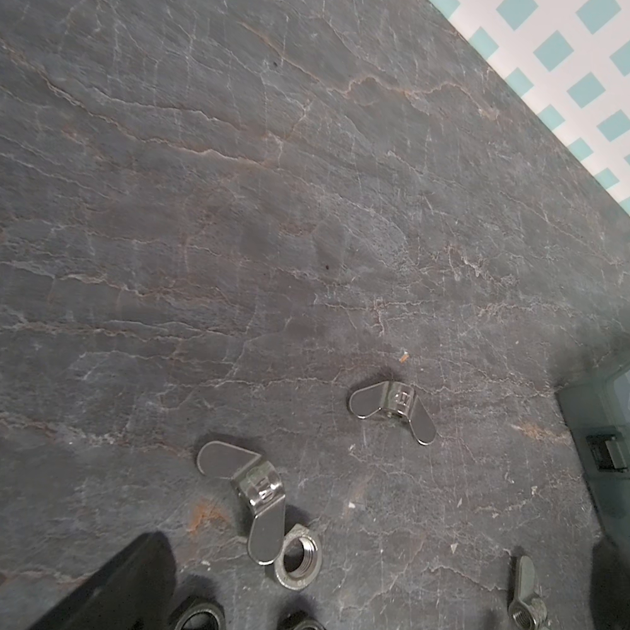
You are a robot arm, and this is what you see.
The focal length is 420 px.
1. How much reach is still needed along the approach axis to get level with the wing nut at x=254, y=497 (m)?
The wing nut at x=254, y=497 is 0.072m ahead.
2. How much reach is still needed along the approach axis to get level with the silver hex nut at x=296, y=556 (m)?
The silver hex nut at x=296, y=556 is 0.074m ahead.
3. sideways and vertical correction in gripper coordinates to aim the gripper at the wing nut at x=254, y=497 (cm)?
Move the gripper 5.2cm left and 6.0cm down.
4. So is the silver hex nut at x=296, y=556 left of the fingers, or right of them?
My answer: left.
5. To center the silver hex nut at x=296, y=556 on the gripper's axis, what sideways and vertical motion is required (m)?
Move the gripper 0.037m left and 0.099m down.
